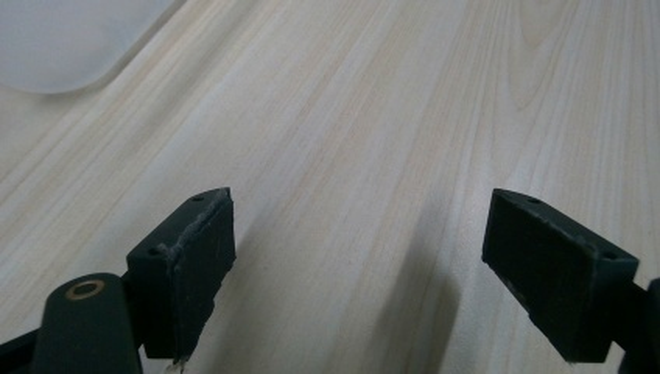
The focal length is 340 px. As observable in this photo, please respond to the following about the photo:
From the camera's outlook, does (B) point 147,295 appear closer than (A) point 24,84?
Yes

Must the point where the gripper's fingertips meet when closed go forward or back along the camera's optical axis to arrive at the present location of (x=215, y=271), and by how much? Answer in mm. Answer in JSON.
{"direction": "back", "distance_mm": 34}

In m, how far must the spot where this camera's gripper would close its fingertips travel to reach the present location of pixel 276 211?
0.029

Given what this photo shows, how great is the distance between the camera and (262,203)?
0.386 ft

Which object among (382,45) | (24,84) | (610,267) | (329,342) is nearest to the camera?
(610,267)

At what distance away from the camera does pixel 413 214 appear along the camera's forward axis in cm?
12.2

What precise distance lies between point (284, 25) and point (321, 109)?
5.0 cm

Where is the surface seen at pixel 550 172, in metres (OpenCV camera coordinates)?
(0.091, -0.006, 0.137)

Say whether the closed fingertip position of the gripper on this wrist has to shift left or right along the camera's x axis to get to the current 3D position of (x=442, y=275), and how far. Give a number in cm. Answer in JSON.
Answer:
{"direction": "right", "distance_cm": 2.8}

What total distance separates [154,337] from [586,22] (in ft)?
0.788

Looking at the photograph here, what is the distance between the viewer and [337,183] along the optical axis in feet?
0.407

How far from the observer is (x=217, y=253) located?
8.0 centimetres

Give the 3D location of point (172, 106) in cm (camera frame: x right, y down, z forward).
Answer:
(-6.1, -3.1, 13.0)

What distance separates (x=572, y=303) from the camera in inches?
2.65

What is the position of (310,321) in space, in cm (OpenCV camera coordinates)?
(-0.5, 4.2, 10.3)

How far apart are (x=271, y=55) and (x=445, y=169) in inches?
3.47

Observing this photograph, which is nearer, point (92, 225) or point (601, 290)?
point (601, 290)

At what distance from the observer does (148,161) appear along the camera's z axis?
120 millimetres

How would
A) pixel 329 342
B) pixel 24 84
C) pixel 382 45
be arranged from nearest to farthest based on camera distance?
pixel 329 342 < pixel 24 84 < pixel 382 45

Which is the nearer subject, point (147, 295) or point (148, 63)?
point (147, 295)

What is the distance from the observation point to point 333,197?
122mm

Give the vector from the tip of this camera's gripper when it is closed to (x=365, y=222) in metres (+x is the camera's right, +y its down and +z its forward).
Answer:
(0.002, 0.006, 0.006)

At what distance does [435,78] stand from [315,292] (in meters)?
0.107

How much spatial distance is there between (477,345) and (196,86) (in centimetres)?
13.8

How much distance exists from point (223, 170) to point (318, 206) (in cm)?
3.7

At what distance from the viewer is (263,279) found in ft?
0.351

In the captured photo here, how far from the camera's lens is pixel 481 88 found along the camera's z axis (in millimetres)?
152
